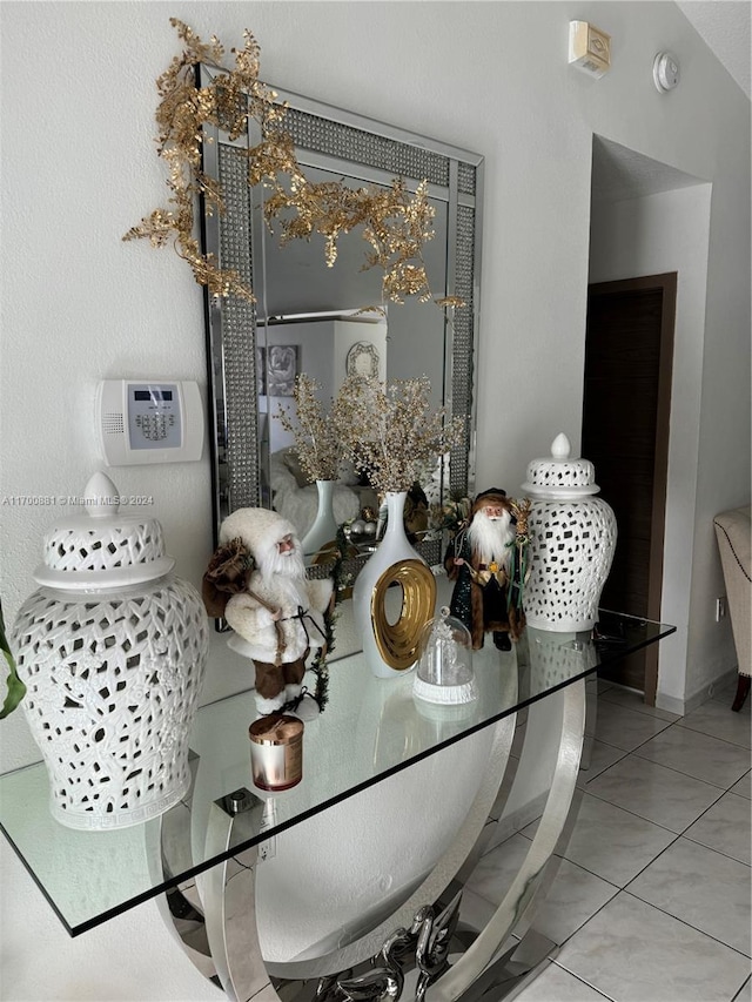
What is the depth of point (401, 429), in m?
1.47
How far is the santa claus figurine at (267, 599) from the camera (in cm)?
114.4
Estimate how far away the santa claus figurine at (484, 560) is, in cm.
150.6
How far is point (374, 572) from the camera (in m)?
1.44
